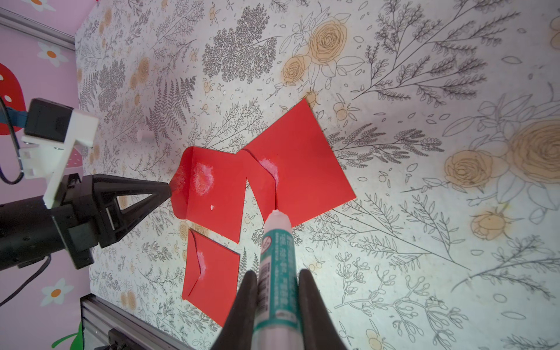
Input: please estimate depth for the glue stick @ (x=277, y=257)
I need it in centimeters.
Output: 8.9
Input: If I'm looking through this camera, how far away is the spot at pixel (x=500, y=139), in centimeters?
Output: 13.3
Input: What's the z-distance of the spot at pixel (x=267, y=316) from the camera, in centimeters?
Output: 6.8
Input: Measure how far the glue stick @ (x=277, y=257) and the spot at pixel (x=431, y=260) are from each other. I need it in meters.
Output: 0.140
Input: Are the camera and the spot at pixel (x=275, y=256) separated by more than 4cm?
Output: yes
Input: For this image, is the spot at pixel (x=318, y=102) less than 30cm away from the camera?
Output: yes
